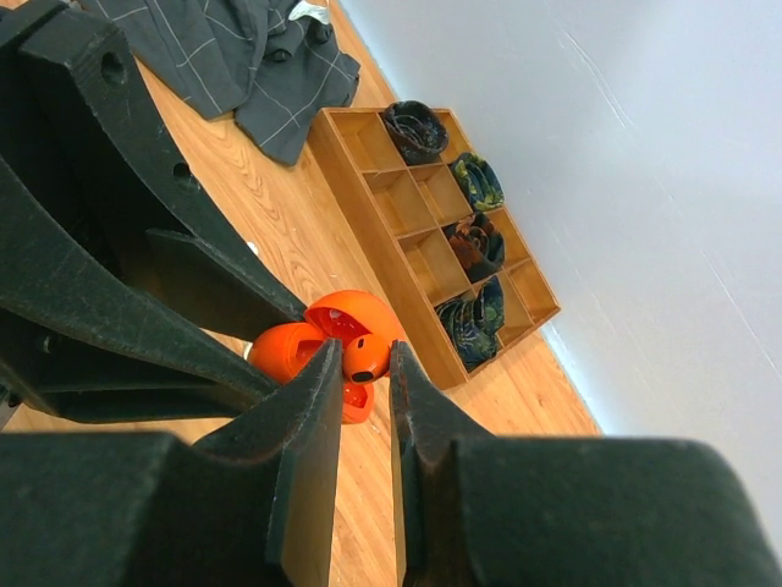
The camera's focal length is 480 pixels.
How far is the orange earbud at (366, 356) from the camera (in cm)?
13.7
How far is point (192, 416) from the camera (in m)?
0.154
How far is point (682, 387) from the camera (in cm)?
65.4
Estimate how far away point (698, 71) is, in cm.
52.6
